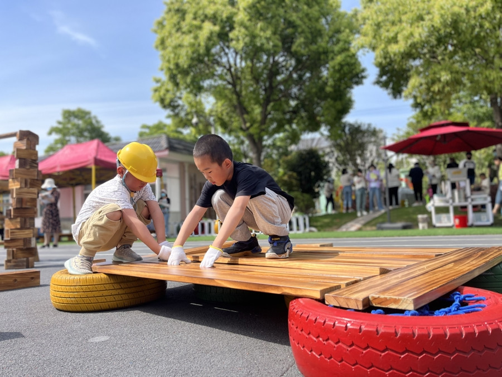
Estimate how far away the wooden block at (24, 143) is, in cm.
540.8
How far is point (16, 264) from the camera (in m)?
5.65
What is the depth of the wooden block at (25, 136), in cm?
546.5
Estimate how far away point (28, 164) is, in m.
5.45
